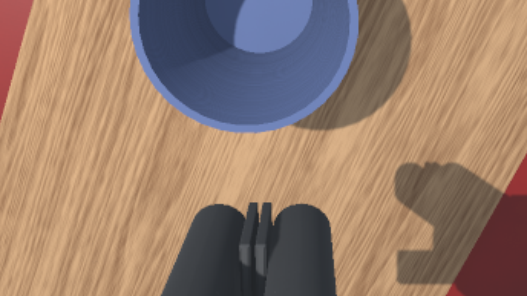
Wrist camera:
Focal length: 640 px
sideways + vertical offset from gripper axis to the cup
19 millimetres left / 32 millimetres up
Please find the distance between the spot at (126, 195) and the gripper's fingertips.
roughly 205 millimetres
